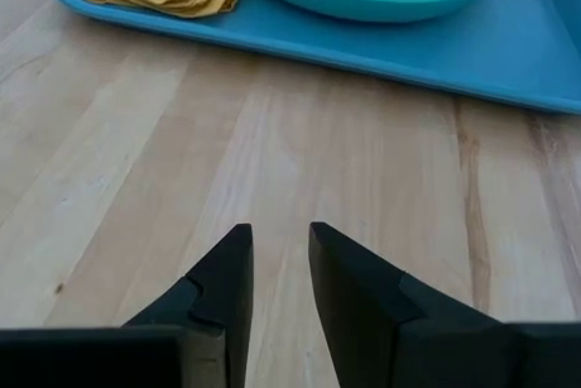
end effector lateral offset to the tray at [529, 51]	22.4 centimeters to the right
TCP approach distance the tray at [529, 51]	24.4 centimeters
